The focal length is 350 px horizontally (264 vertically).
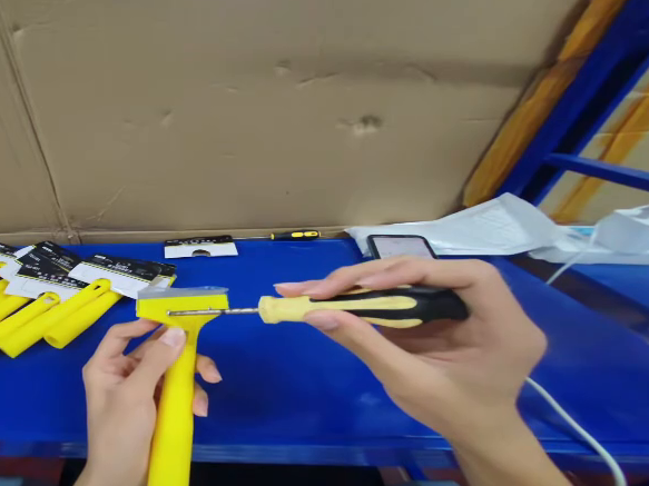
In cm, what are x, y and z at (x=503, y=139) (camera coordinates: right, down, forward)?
(21.2, -18.3, 63.2)

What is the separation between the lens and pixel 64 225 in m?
0.476

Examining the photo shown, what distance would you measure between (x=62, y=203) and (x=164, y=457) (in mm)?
463

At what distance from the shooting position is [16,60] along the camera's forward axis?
12.33 inches

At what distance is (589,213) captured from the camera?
2.651 feet

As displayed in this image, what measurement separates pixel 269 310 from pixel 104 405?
0.152m

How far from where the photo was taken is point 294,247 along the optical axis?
628 mm

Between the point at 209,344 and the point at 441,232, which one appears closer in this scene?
the point at 209,344

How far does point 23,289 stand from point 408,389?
398 millimetres

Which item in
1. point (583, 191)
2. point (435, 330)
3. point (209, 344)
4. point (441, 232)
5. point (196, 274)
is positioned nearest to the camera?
point (435, 330)

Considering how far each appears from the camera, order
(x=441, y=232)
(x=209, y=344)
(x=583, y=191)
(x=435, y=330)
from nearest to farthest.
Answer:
(x=435, y=330) < (x=209, y=344) < (x=441, y=232) < (x=583, y=191)

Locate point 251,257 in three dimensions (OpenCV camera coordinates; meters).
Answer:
(-0.106, 0.030, 0.562)

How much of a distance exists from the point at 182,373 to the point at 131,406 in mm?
48

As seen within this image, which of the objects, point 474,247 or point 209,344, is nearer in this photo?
point 209,344

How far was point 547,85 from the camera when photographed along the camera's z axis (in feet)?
1.913

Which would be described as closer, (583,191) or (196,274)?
(196,274)

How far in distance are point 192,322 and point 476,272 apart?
18.4 cm

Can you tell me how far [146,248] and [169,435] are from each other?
0.439 meters

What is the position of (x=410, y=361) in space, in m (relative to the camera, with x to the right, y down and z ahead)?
(0.039, 0.080, 0.215)

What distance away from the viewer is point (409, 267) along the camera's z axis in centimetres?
20.5

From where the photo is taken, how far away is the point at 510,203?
0.676m

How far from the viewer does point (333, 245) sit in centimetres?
67.4

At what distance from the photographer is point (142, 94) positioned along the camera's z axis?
39.1 centimetres
